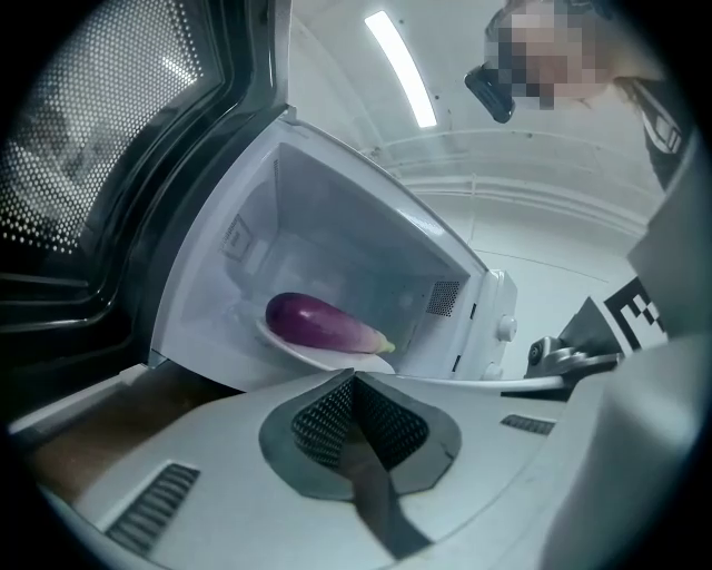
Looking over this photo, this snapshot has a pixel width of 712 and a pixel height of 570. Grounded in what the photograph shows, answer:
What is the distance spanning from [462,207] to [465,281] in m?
2.619

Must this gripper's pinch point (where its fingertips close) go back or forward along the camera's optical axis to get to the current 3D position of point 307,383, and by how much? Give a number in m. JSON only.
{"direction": "back", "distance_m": 0.025}

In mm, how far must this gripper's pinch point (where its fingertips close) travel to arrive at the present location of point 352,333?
46

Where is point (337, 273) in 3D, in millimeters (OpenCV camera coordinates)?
(-46, -28, 400)

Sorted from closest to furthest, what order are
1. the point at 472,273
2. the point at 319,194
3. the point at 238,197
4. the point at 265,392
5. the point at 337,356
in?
the point at 265,392
the point at 238,197
the point at 337,356
the point at 319,194
the point at 472,273

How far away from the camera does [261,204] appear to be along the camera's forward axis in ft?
0.631

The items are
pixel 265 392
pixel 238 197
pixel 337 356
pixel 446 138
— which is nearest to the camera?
pixel 265 392

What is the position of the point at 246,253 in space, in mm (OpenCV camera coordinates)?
(-203, -59, 274)

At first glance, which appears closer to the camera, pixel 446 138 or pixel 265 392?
pixel 265 392

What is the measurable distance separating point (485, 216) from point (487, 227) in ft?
0.662

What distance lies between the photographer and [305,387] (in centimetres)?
7.9

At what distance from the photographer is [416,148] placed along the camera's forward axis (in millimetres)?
1995

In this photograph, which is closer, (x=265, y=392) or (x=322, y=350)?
(x=265, y=392)

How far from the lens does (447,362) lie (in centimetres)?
19.9

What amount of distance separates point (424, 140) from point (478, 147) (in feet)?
2.563

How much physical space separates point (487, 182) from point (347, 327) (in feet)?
7.778

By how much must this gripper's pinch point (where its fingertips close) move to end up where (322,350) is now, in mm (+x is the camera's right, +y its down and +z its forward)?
(-39, 5, 32)

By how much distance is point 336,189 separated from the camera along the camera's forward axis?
0.161 m

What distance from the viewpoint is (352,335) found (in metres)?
0.154

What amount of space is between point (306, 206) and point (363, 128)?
2.901 metres

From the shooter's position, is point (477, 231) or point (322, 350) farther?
point (477, 231)

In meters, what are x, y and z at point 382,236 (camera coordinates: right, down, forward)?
(0.036, -0.069, 0.232)

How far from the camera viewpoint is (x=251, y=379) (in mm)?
113

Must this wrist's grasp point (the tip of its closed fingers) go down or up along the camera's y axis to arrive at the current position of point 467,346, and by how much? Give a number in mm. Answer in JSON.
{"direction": "down", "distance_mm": 35}

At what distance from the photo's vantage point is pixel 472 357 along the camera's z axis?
196mm

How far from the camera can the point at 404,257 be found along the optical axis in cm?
26.5

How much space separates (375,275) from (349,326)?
0.915ft
